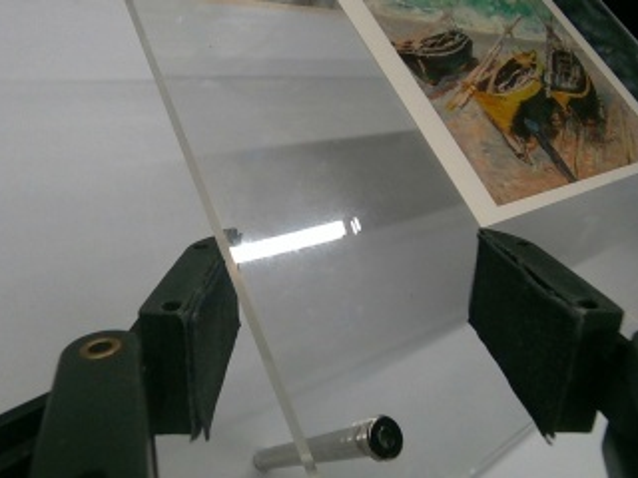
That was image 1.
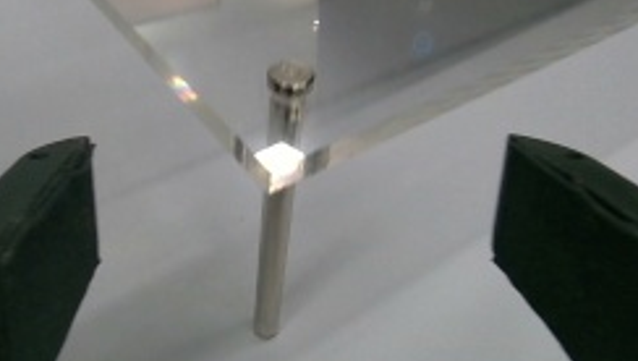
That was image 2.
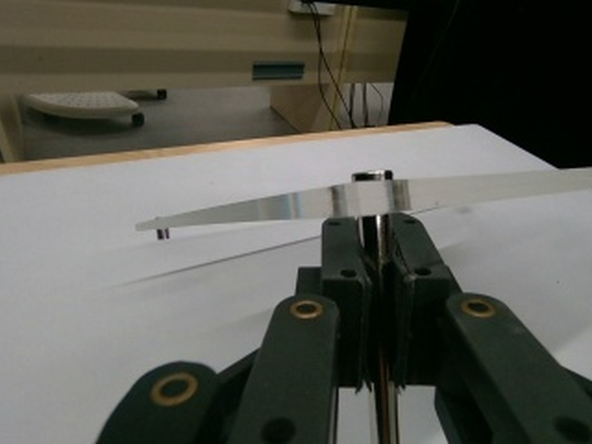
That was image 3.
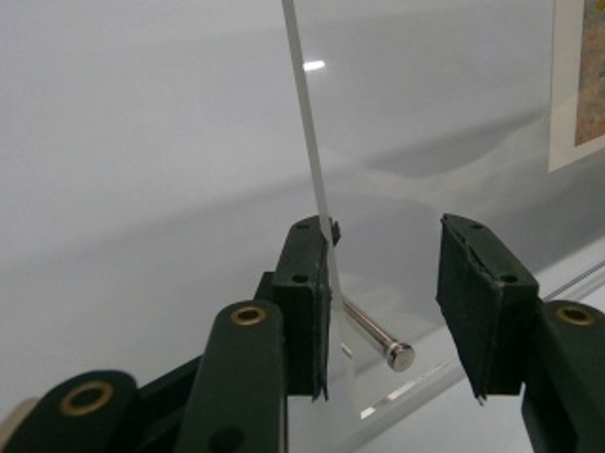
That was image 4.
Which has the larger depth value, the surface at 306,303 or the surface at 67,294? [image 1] The surface at 306,303.
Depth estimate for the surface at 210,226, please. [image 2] Around 0.147 metres.
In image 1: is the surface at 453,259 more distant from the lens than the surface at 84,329 Yes.
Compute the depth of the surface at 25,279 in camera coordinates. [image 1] Around 0.143 metres.
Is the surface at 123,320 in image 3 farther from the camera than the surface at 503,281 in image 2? Yes.
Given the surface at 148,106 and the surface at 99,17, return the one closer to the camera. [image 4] The surface at 148,106.
